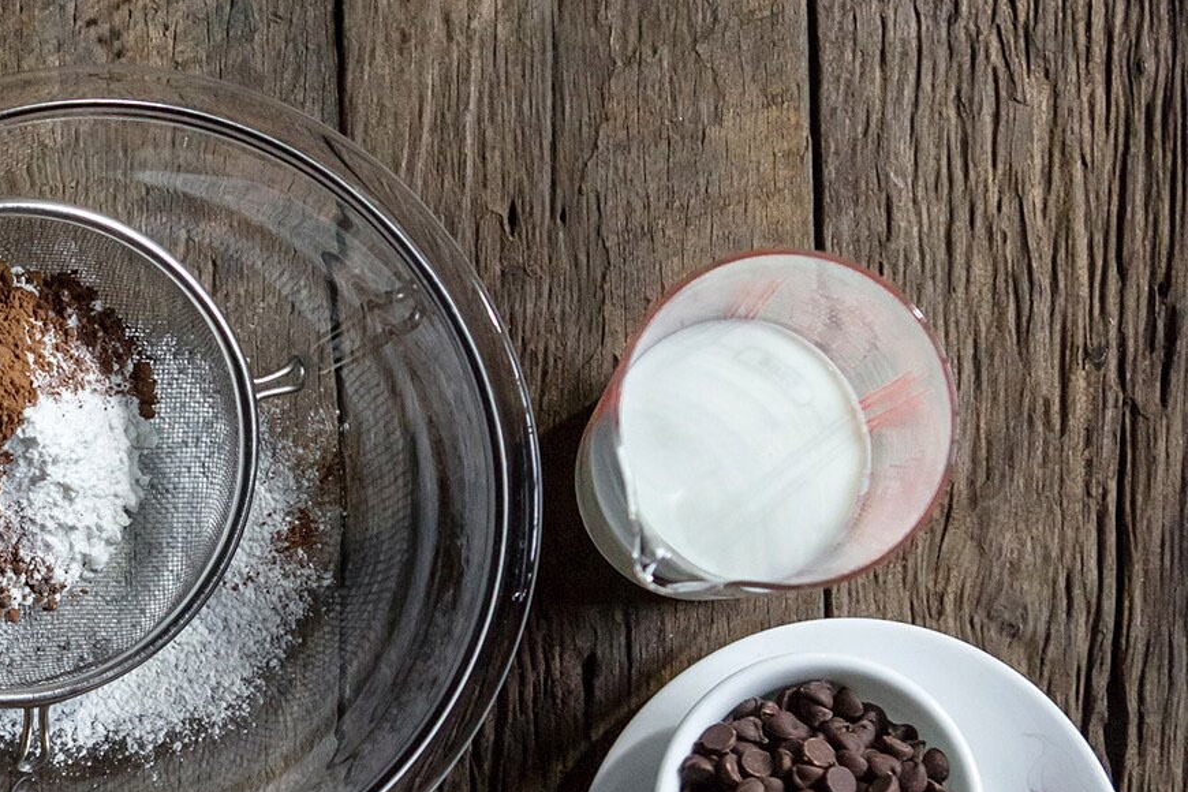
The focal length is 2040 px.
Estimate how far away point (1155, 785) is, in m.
0.60
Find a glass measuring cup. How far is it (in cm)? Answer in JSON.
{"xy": [770, 429], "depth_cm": 56.0}
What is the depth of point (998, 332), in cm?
59.9
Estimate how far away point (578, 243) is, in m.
0.59
